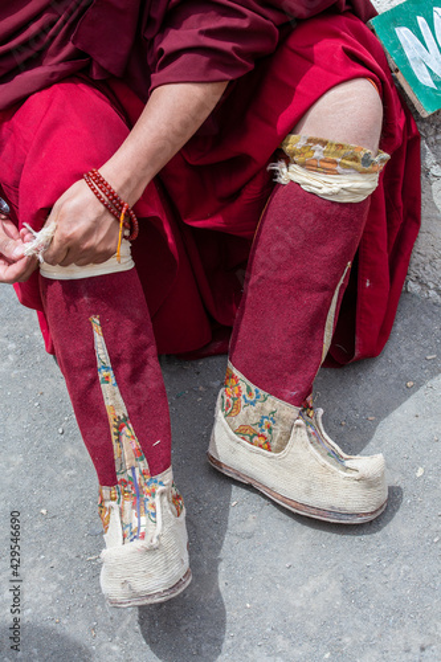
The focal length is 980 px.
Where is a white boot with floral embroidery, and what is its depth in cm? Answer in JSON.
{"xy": [292, 456], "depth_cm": 123.0}
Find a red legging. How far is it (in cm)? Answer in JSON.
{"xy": [294, 289], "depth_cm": 118.1}
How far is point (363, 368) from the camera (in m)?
1.434
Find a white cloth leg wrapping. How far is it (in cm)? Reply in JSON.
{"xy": [327, 183], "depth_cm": 113.5}
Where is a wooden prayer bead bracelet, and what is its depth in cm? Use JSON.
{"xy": [113, 204], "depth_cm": 109.2}
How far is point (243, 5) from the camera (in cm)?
108.3
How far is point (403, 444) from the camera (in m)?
1.331
